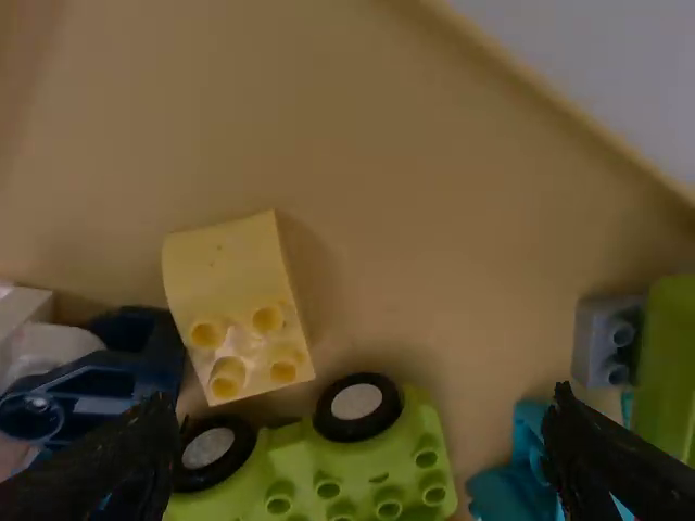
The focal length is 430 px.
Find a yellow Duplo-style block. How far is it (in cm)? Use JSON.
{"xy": [232, 304], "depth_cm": 11.8}
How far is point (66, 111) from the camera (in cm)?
11.6
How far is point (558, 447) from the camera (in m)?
0.089
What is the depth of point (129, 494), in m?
0.081
